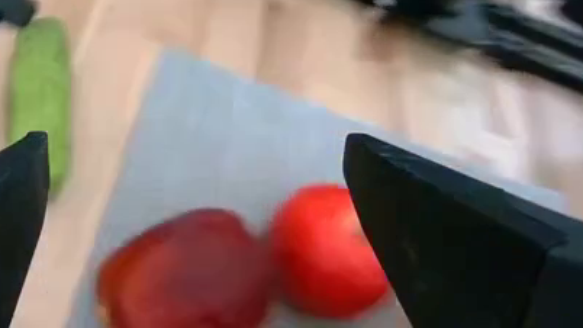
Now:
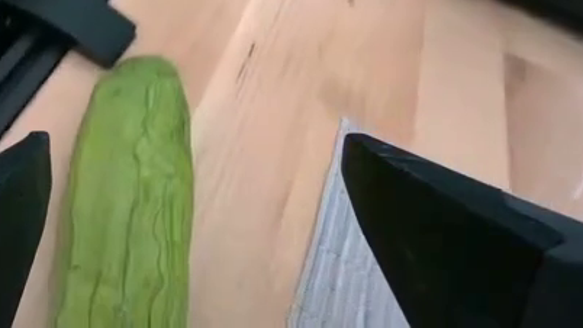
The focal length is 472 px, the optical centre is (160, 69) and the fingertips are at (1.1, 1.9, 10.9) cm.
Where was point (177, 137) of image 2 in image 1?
[65, 59]
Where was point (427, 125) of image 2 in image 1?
[213, 46]
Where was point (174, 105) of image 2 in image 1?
[60, 41]
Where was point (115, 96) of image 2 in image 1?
[29, 41]
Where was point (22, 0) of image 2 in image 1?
out of view
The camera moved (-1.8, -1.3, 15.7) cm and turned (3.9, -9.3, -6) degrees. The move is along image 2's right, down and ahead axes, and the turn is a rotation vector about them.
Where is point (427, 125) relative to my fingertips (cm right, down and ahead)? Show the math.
In image 1: (213, 46)
Lens distortion: small
With the camera's turn undone = (213, 46) rotated by (-3.9, 9.3, 6) degrees = (293, 88)
Shift in x = 293 - 427 = -134 px
Pixels from centre = 293 - 160 = 133 px
Depth = (focal length * move right - pixels from centre * move ahead) / shift = (472 * (-1.8) - 133 * 15.7) / (-134) = (-849.6 - 2088.1) / (-134) = -2937.7 / (-134) = 21.9 cm
Right of the camera = (x - centre x) * depth / focal length = (427 - 160) * 21.9 / 472 = 12.4 cm
Down from the camera = (y - centre y) * depth / focal length = (125 - 69) * 21.9 / 472 = 2.6 cm
From the fingertips = (right, down, depth) - fingertips = (12.4, 2.6, 21.9) - (1.1, 1.9, 10.9) = (11.3, 0.7, 11.0) cm
Between the fingers? no
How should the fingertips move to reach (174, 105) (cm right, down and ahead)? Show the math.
In image 1: (60, 41)
Lens distortion: small
With the camera's turn undone = (60, 41) rotated by (-3.9, 9.3, 6) degrees = (140, 67)
Shift in y = 67 - 105 = -38 px
Pixels from centre = 67 - 69 = -2 px
Depth = (focal length * move down - pixels from centre * move ahead) / shift = (472 * (-1.3) - (-2) * 15.7) / (-38) = (-613.6 - (-31.4)) / (-38) = -582.2 / (-38) = 15.3 cm
Right of the camera = (x - centre x) * depth / focal length = (174 - 160) * 15.3 / 472 = 0.5 cm
Down from the camera = (y - centre y) * depth / focal length = (105 - 69) * 15.3 / 472 = 1.2 cm
From the fingertips = (right, down, depth) - fingertips = (0.5, 1.2, 15.3) - (1.1, 1.9, 10.9) = (-0.6, -0.7, 4.4) cm
Between the fingers? no
